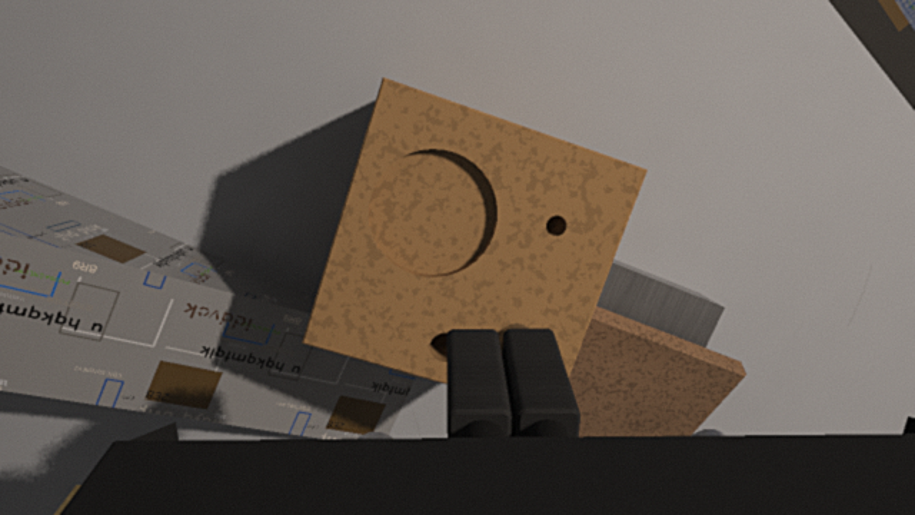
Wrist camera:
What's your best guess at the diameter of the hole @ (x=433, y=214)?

0.033 m

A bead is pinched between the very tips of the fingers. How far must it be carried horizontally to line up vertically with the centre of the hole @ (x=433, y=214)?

0.022 m

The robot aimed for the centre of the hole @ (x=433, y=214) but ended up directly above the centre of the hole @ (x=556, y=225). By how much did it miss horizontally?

0.032 m

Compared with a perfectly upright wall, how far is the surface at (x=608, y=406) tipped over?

67°

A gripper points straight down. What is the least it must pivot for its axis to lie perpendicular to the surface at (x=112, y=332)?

24°

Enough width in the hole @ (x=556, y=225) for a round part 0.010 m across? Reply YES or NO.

NO

